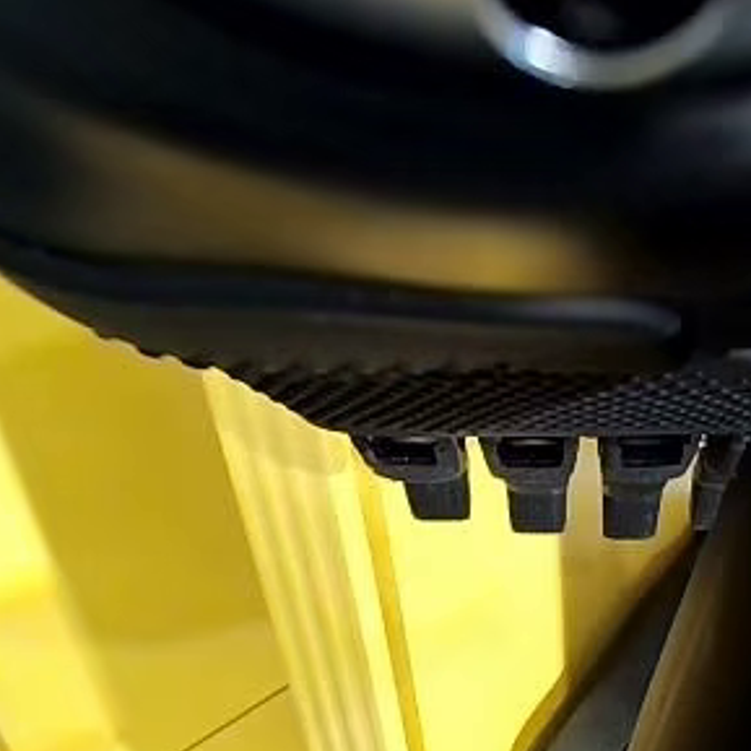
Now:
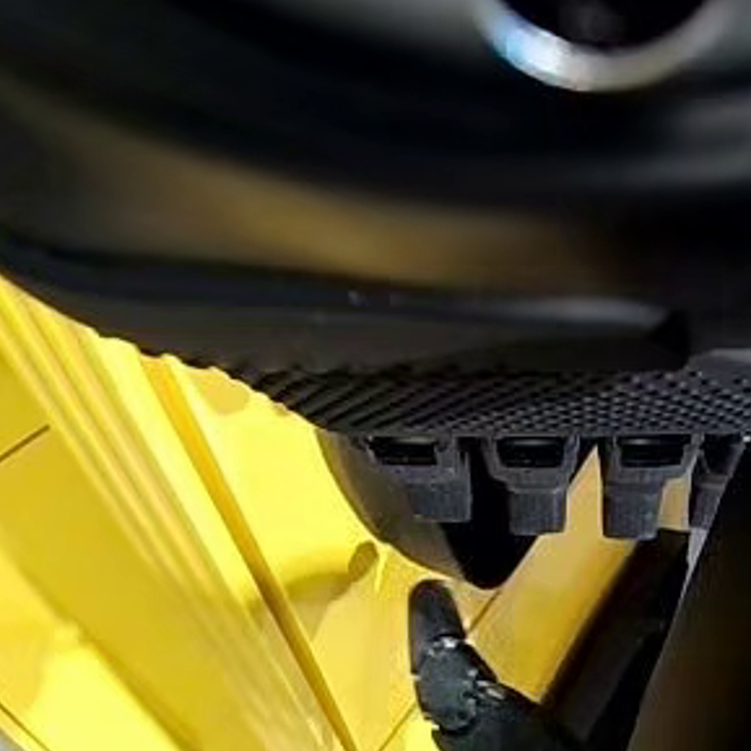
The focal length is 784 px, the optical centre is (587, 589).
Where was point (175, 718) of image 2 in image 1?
out of view
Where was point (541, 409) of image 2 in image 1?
on the gripper
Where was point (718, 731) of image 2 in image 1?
on the gripper
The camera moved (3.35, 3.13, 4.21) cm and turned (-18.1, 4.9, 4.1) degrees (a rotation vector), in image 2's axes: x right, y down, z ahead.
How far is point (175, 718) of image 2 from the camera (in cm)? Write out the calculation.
In image 1: out of view, so can't triangulate
Depth by eye ≈ 72.3 cm
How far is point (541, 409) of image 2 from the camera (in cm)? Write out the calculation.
In image 1: it moves with the camera, so can't triangulate
Depth by eye ≈ 9.3 cm
